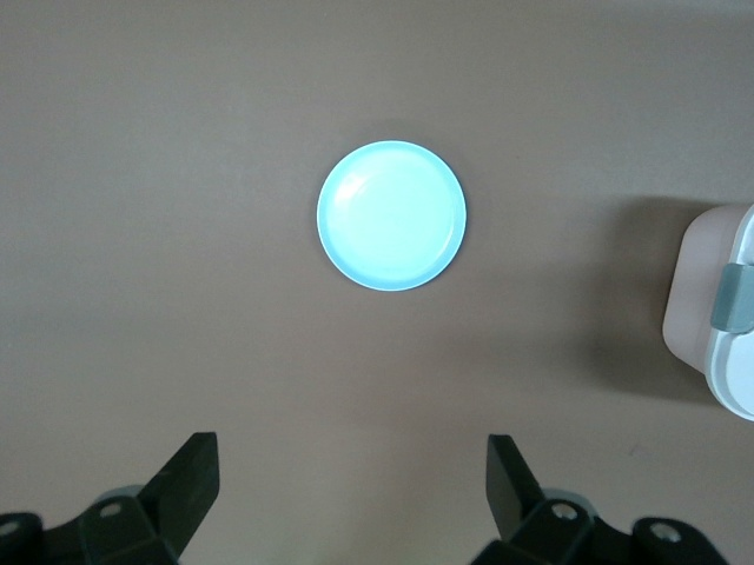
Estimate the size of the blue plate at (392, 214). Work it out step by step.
True span ≈ 18.7 cm
Edges: (392, 140), (392, 291)
Span in pixels = 291 − 140 = 151 px
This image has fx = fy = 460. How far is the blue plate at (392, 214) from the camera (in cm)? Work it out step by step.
Distance from the camera = focal length × true span ÷ span in pixels = 460 × 18.7 ÷ 151 = 57.0 cm
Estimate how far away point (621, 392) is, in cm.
60.3
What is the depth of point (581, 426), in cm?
61.3
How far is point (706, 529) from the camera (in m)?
0.625
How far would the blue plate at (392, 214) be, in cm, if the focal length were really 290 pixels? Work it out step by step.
Distance from the camera = focal length × true span ÷ span in pixels = 290 × 18.7 ÷ 151 = 35.9 cm
